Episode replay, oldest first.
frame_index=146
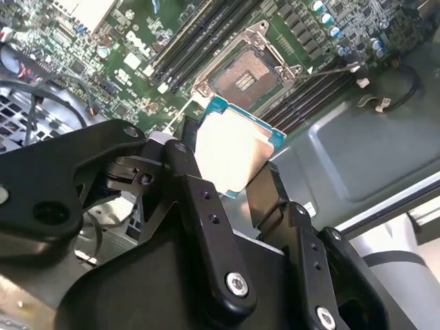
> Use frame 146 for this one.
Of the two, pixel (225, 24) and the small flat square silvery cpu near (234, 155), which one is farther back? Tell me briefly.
Looks like pixel (225, 24).
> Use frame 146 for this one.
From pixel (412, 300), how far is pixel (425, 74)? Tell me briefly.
0.236 m or so.
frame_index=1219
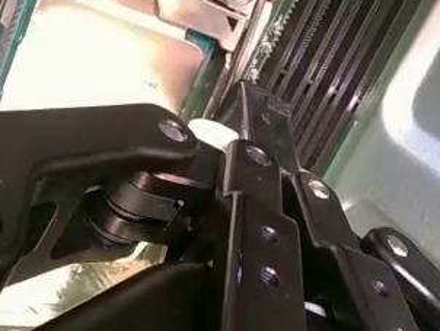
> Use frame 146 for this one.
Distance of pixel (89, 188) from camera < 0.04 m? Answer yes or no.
no
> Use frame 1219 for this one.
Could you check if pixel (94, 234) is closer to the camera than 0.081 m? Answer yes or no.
no
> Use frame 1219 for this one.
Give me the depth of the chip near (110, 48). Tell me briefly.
Somewhere near 0.130 m.
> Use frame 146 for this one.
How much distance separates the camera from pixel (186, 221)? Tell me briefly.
It's roughly 0.079 m from the lens.
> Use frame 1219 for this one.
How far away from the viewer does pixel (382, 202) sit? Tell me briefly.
About 0.179 m from the camera.
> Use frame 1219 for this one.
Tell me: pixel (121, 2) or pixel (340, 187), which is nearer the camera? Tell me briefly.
Looks like pixel (121, 2).
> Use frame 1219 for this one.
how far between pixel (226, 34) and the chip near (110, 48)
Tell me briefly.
Just about 0.030 m.
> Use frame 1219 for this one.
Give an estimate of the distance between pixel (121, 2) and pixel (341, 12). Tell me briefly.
That's roughly 0.066 m.
